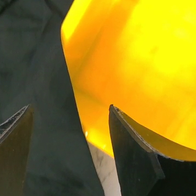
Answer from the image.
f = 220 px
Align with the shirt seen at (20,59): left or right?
I'd say left.
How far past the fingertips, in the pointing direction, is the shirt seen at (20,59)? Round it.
10 centimetres forward.
